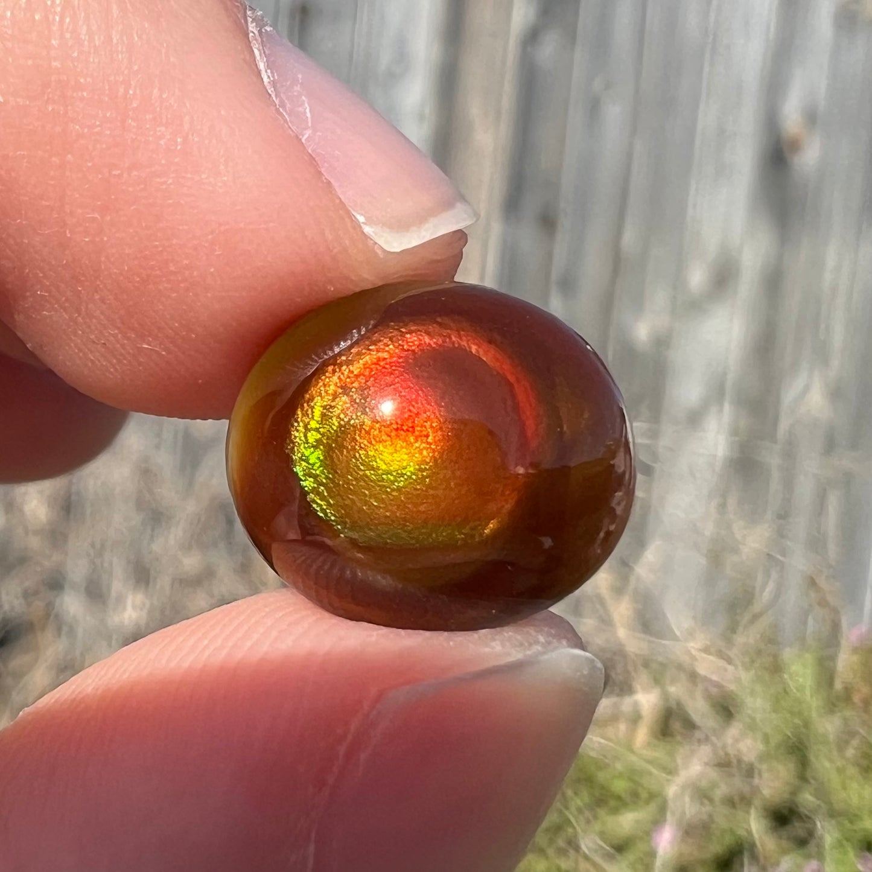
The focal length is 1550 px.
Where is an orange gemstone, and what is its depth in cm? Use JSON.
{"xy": [430, 457], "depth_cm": 6.4}
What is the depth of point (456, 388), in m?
0.064
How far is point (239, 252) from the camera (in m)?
0.081
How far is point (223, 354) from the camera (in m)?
0.084
